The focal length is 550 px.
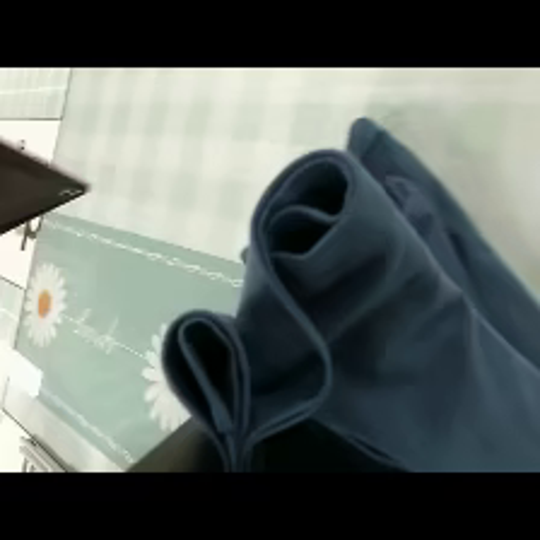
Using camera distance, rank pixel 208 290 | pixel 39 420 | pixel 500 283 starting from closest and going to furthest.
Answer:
1. pixel 500 283
2. pixel 208 290
3. pixel 39 420

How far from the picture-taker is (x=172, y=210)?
624 mm

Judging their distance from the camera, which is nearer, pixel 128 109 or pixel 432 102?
pixel 432 102

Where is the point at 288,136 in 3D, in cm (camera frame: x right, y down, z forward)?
(5.0, -15.4, 52.0)

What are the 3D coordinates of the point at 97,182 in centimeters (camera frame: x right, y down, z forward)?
(-18.2, -15.7, 73.6)

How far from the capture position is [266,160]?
535 mm

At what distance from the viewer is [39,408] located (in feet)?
2.57

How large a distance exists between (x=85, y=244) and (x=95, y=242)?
0.077 feet

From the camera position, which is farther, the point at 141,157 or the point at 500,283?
the point at 141,157

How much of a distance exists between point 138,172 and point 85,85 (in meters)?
0.20

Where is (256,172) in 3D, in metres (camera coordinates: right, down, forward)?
(0.022, -0.125, 0.542)

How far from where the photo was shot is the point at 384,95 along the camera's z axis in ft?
1.49

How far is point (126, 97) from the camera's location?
706mm

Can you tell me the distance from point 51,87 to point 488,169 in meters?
0.69

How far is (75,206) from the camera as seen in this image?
2.525 ft

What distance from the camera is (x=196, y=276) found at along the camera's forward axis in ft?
1.92

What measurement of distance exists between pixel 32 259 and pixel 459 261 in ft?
2.15

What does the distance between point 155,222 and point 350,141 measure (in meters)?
0.27

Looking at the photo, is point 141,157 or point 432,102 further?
point 141,157

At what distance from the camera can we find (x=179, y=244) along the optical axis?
1.997 ft

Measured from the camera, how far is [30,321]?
830 millimetres

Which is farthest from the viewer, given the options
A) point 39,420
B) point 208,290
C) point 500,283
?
point 39,420

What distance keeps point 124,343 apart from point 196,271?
0.14 metres
